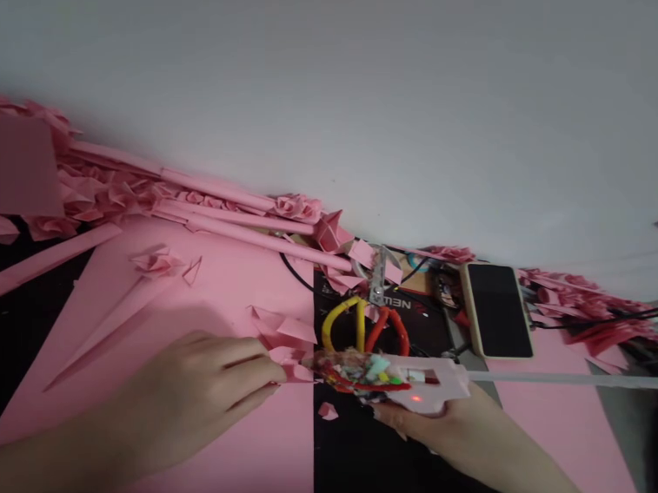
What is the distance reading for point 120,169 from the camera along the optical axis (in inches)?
8.33

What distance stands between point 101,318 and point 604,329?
2.469 ft

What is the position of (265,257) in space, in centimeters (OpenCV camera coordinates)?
(-7.2, 1.6, 30.5)

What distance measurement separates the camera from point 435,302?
0.416 metres

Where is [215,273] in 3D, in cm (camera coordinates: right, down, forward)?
(-11.2, 3.5, 25.3)

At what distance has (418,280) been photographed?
1.469 feet

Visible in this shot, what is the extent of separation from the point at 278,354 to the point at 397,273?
0.227 meters

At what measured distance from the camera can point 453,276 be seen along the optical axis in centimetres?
45.2

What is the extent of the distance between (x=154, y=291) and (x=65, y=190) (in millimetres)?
122

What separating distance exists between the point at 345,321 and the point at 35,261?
29.8 cm

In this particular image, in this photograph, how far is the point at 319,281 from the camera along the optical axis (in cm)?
32.6

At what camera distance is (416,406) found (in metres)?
0.197

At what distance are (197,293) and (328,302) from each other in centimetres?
14.5

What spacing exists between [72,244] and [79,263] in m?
0.022

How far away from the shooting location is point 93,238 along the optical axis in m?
0.195

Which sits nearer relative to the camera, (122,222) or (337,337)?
(122,222)

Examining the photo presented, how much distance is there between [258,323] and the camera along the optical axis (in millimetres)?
242

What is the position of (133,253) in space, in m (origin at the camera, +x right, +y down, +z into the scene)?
(-0.176, 0.006, 0.217)

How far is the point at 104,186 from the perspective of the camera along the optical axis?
19.9 centimetres
